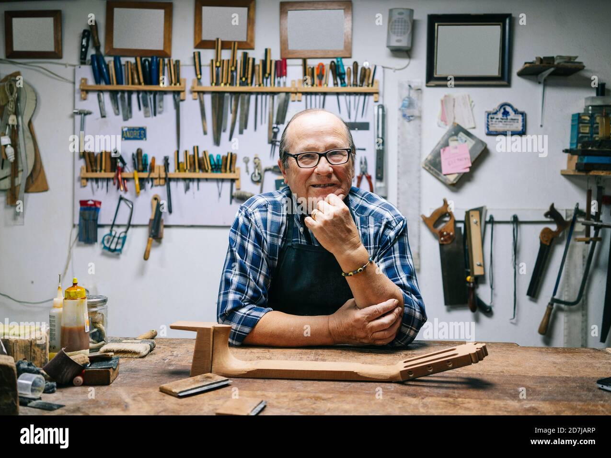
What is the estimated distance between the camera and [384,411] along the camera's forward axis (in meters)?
1.18

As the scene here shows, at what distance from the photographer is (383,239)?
207 centimetres

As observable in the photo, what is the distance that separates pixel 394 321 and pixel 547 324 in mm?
2357

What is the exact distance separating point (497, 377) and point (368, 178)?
2.34 meters

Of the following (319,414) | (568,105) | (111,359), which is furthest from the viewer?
(568,105)

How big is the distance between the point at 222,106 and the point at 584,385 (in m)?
3.01

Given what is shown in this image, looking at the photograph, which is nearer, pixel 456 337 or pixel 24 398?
pixel 24 398

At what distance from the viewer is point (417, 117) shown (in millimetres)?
3676

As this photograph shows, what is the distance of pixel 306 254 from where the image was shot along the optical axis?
2057mm

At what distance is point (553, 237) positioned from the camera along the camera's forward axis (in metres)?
3.62

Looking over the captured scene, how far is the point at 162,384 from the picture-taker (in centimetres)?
138

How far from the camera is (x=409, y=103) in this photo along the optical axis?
12.0 feet

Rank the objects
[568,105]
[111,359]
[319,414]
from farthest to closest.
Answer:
[568,105], [111,359], [319,414]

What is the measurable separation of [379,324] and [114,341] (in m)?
0.95

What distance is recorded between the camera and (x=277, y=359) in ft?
5.28

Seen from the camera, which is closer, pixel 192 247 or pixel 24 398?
pixel 24 398

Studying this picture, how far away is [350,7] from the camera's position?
12.0ft

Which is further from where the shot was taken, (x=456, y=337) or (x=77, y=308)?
(x=456, y=337)

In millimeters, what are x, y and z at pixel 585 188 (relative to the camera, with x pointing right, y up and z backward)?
(2046, 299, -3641)

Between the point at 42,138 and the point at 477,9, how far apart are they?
339 centimetres

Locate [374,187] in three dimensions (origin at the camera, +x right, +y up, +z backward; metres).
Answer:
(0.51, 0.31, -3.68)

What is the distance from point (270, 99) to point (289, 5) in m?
0.71

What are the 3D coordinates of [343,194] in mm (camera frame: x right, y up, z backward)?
(154, 142, -2035)
